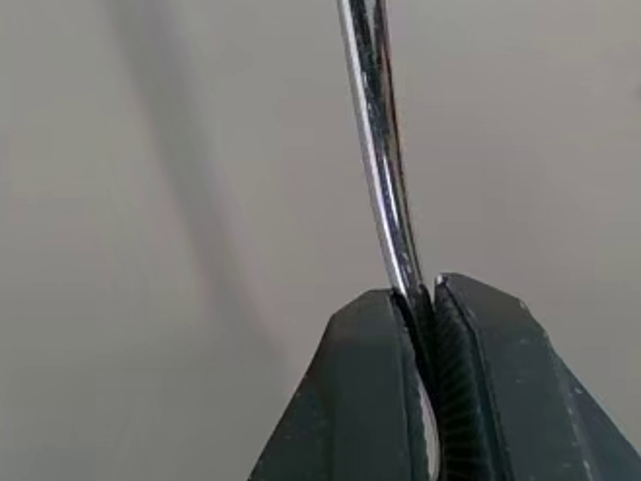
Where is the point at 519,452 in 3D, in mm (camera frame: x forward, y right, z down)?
(64, 17, 18)

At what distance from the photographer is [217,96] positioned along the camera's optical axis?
129mm

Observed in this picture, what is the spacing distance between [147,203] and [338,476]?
0.072 m

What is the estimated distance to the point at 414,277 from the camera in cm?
10.3

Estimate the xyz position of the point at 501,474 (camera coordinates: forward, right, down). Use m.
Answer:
(0.063, 0.015, 0.019)

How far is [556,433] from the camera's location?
66mm

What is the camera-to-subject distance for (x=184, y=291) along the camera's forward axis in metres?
0.119

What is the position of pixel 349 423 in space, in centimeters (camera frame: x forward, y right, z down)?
(6.9, 0.3, 1.6)

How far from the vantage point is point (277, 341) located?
114mm

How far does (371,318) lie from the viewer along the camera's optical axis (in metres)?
0.083

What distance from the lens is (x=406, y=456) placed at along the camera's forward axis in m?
0.066

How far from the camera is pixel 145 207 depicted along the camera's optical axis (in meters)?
0.125

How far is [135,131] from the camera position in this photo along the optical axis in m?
0.129
